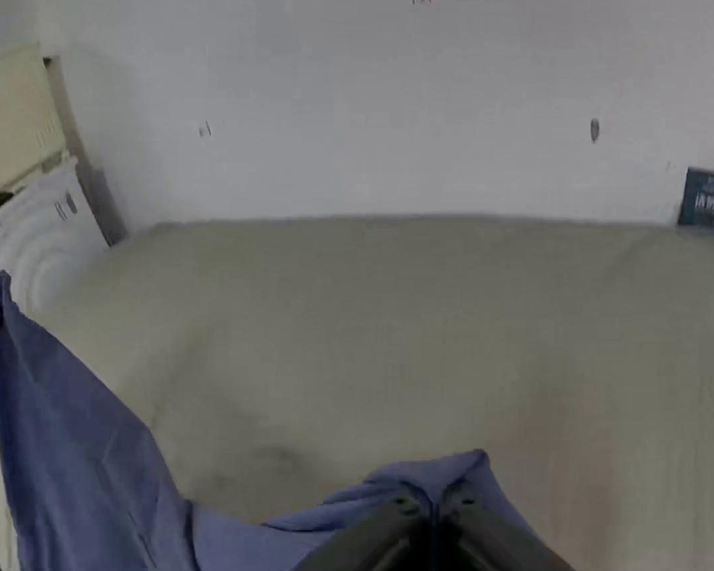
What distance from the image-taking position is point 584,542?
0.234m

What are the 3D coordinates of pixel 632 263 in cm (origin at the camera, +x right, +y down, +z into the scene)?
(45.3, -4.5, 51.4)

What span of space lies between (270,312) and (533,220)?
54.7 cm

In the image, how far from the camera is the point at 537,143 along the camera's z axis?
672mm

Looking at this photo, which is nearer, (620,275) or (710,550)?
(710,550)

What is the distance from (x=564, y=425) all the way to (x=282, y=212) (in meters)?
0.872

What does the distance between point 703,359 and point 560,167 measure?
490mm

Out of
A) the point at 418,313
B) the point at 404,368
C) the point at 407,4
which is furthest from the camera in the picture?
the point at 407,4

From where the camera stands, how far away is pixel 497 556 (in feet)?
0.199

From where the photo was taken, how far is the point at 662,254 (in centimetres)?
51.1

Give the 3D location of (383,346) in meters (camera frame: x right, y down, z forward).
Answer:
(0.035, 0.082, 0.502)

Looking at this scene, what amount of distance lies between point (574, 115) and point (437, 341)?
0.528 metres

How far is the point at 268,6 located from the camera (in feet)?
2.318

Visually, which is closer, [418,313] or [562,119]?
[418,313]

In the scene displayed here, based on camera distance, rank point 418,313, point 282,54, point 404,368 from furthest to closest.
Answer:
point 282,54
point 418,313
point 404,368

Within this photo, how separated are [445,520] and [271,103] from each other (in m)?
0.945

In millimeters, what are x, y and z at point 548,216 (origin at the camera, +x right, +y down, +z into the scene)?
(407, -158, 741)

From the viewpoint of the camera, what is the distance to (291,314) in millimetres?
616

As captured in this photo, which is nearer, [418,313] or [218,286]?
[418,313]

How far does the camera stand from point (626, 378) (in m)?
0.351

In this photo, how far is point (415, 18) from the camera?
24.58 inches

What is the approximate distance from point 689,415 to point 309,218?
876 mm

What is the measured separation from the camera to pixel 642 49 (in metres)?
0.474
